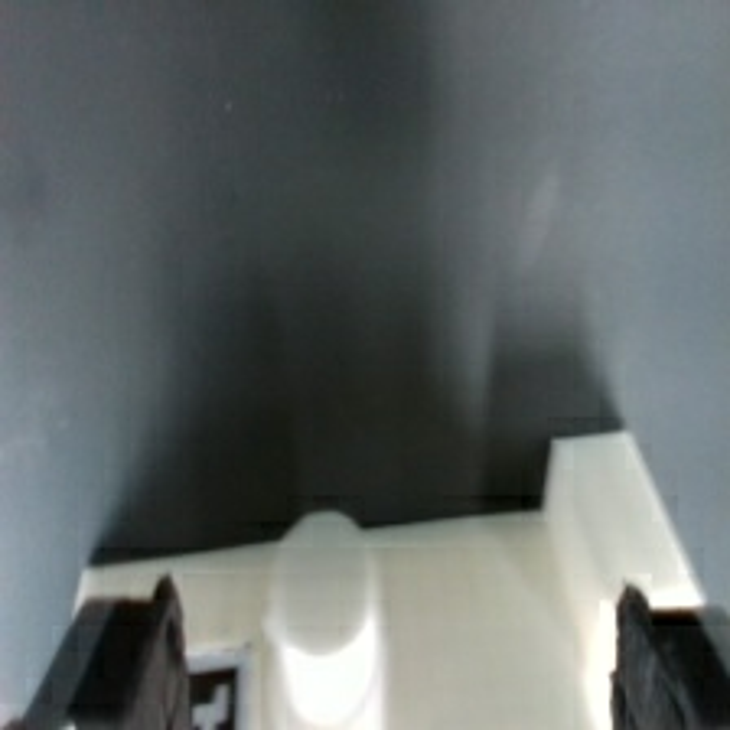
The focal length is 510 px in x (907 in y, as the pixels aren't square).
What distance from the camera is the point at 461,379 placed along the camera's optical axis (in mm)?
123

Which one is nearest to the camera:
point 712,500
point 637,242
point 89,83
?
point 89,83

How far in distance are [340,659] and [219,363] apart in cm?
4.6

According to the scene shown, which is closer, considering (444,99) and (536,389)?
(444,99)

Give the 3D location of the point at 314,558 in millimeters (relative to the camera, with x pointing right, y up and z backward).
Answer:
(-11, -22, -100)

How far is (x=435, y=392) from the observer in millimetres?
124

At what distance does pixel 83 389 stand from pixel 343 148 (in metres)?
0.06

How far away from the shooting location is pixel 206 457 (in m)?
0.12

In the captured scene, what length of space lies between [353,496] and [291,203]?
0.161 ft

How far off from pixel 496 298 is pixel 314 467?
0.05m

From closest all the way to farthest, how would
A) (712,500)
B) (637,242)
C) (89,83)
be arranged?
1. (89,83)
2. (637,242)
3. (712,500)

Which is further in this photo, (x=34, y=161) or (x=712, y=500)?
(x=712, y=500)

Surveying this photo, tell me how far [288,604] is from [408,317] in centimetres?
4.4

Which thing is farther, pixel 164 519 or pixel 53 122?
pixel 164 519

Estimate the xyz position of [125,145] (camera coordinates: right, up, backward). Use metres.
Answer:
(-0.045, 0.022, -0.095)

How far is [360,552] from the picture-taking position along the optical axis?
0.10m

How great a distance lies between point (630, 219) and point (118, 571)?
0.13 metres

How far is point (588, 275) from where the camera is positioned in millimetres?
117

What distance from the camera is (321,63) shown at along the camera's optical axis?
0.309ft

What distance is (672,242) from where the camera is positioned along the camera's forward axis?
0.383 ft

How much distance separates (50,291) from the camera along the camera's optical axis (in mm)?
104

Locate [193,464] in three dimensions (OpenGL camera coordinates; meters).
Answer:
(-0.042, -0.014, -0.123)

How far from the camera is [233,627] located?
0.402 ft
